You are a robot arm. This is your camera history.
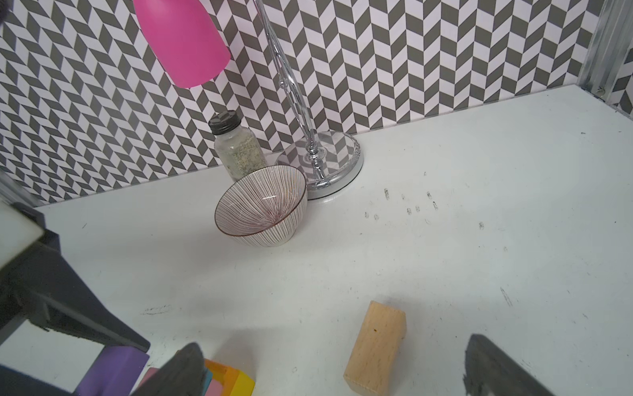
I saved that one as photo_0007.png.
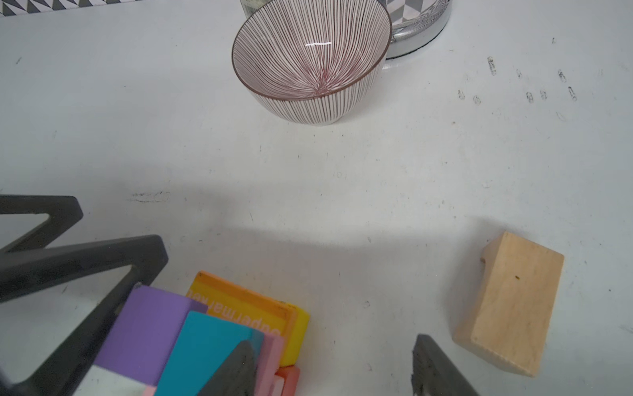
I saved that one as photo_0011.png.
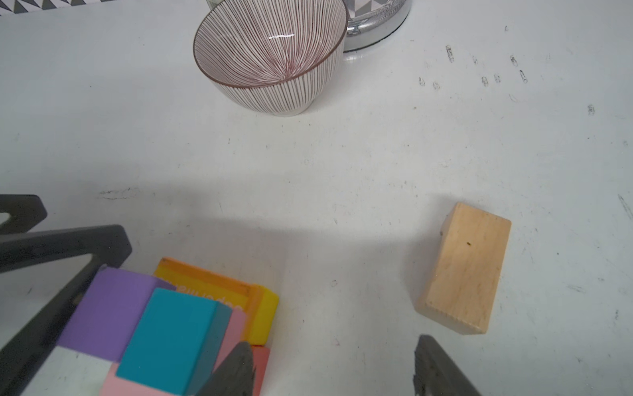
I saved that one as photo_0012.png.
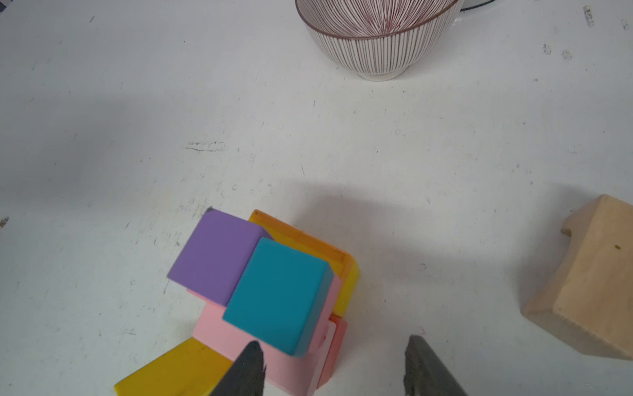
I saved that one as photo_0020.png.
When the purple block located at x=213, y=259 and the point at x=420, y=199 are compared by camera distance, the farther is the point at x=420, y=199.
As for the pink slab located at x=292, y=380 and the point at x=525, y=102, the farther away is the point at x=525, y=102.
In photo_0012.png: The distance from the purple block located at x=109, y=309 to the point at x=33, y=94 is 342 millimetres.
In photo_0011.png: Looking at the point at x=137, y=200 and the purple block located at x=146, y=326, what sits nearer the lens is the purple block located at x=146, y=326.
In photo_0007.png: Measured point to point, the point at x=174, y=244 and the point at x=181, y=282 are 79 millimetres apart.
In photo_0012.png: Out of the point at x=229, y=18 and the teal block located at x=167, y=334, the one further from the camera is the point at x=229, y=18.
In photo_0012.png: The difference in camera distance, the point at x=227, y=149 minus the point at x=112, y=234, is 105 millimetres.
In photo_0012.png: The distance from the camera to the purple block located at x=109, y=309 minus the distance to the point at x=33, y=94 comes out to -204 millimetres.
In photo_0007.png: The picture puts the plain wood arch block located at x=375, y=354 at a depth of 190 millimetres.
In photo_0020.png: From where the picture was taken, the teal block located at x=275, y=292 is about 90 millimetres away.
